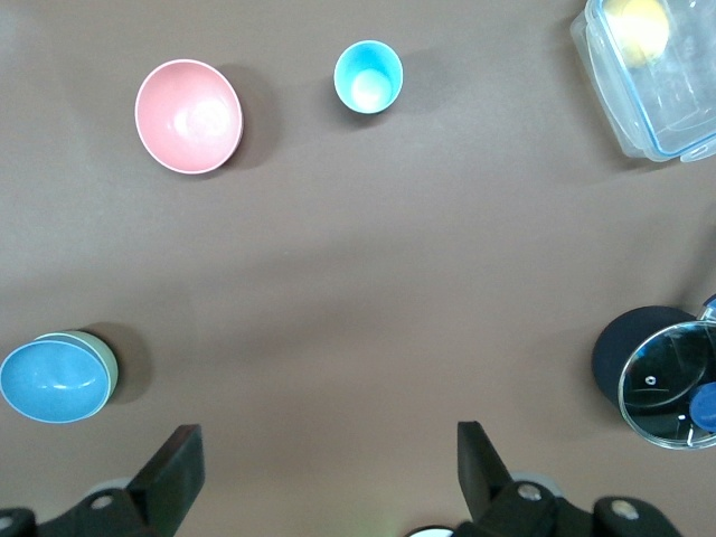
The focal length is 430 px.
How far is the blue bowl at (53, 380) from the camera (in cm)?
63.2
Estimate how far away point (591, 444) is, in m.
0.641
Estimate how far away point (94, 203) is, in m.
0.611
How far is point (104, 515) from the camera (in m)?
0.098
